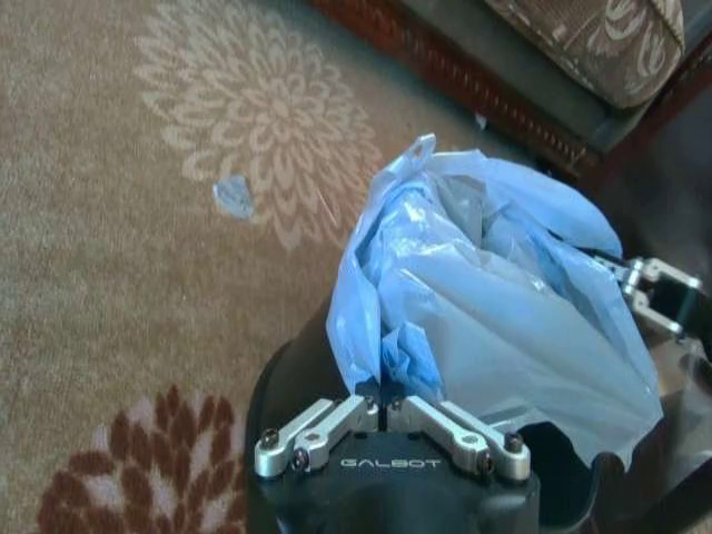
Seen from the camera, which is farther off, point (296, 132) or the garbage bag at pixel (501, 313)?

point (296, 132)

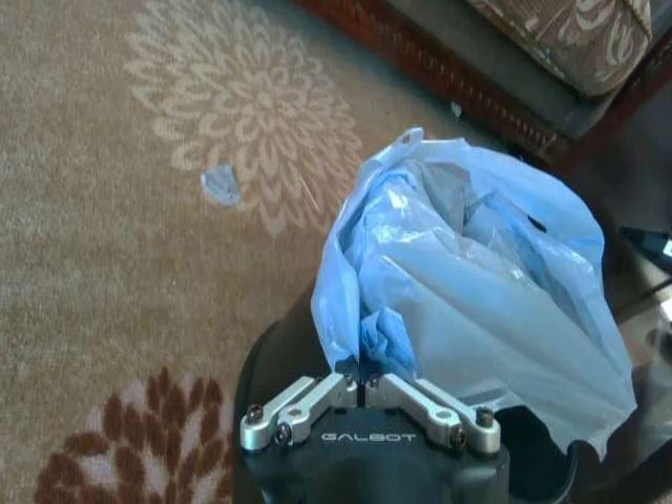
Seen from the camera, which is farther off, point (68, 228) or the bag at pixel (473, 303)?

point (68, 228)

